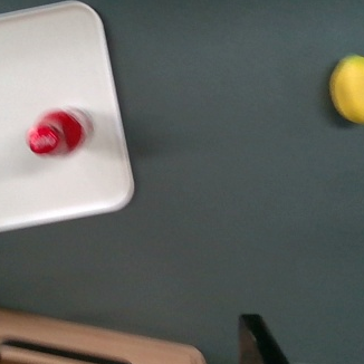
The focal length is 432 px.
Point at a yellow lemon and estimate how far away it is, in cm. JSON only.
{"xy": [359, 88], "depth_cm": 49.7}
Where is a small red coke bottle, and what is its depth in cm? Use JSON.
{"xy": [58, 132], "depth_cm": 43.6}
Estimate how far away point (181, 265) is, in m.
0.589
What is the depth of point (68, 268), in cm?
58.7
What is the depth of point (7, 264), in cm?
58.4
